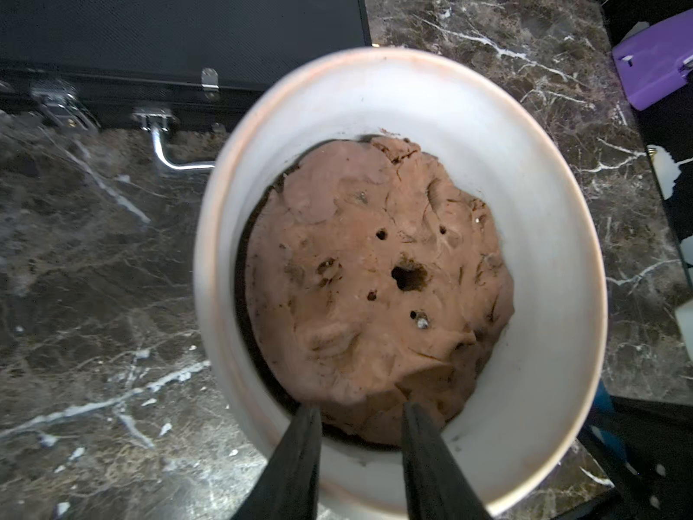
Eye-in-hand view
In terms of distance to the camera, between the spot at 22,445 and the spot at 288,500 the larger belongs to the spot at 22,445.
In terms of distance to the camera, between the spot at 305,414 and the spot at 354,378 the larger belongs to the spot at 354,378.
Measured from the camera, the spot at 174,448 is 231 mm away.
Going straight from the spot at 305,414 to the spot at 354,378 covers 76 mm.
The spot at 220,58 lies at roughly 238 mm from the camera.
